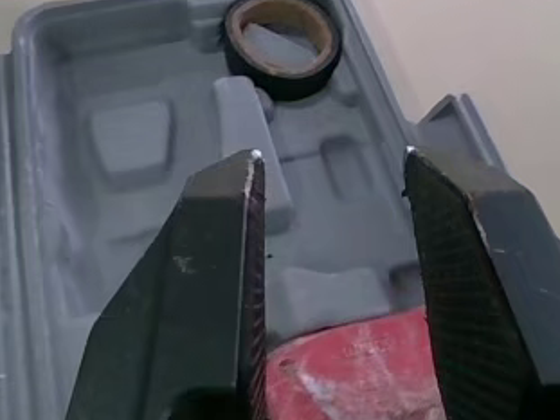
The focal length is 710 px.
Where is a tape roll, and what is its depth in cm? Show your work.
Location: (280, 13)
Edge pixels: (224, 46), (341, 46)
Size in pixels = 341 - 224 = 117 px
Real size ≈ 4.2 cm
Distance from the camera = focal length × real size / size in pixels = 710 × 4.2 / 117 = 25.5 cm
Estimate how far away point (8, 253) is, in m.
0.20
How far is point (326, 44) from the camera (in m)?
0.25
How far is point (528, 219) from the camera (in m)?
0.07
